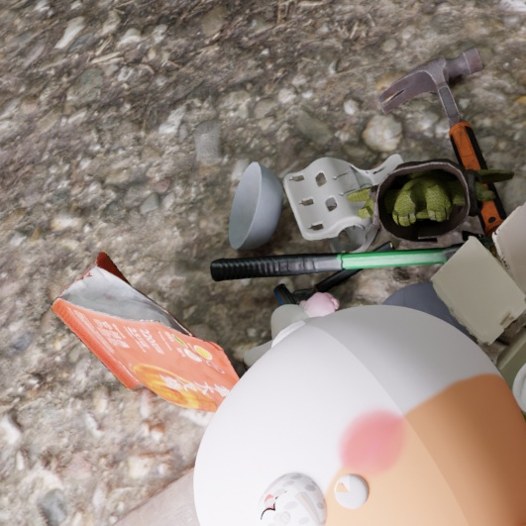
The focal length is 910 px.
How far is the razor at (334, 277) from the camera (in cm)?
102.2
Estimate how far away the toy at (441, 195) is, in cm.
93.7
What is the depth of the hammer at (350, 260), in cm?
96.5
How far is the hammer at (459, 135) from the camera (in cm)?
107.0
